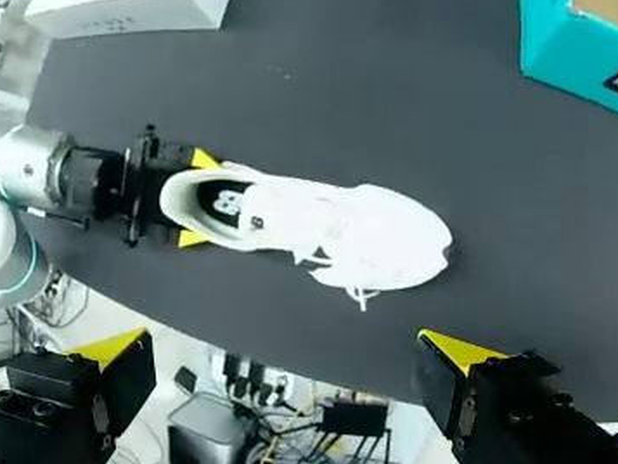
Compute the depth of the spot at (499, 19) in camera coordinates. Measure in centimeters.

Somewhere near 36.3 cm.

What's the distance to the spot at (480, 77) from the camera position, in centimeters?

The camera is 37.2 cm from the spot at (480, 77).

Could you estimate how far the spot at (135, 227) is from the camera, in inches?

Maybe 15.6 in.

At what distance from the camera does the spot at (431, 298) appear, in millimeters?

It's about 390 mm away.

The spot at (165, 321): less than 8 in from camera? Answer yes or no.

no

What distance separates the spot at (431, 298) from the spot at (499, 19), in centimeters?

About 35.7 cm apart.

